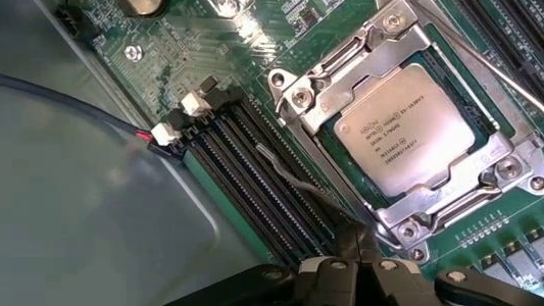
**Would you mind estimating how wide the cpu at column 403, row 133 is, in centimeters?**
4.3cm

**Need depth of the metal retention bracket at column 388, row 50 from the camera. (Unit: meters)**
0.149m

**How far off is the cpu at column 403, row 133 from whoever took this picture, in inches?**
6.1in

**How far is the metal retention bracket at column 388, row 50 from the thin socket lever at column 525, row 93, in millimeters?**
51mm

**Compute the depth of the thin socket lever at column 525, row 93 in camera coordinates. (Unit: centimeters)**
14.4cm

